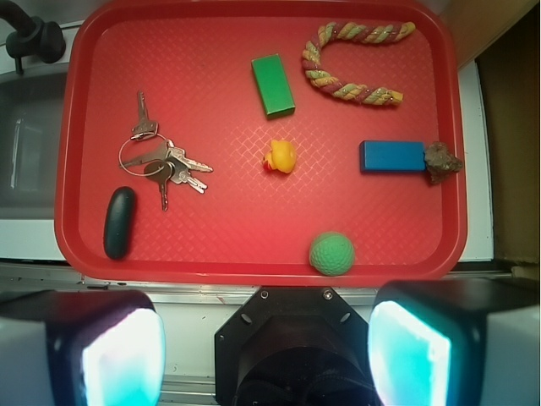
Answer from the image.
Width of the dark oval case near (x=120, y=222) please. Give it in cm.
It measures about 2.4 cm.
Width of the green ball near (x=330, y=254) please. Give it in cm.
It measures about 4.2 cm.
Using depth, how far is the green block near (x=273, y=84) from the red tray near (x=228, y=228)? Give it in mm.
Close to 157 mm.
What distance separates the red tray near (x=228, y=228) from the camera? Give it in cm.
That's 29.0 cm.
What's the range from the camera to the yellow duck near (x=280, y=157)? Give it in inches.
Close to 10.5 in.
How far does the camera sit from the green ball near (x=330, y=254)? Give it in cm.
Around 25.8 cm.
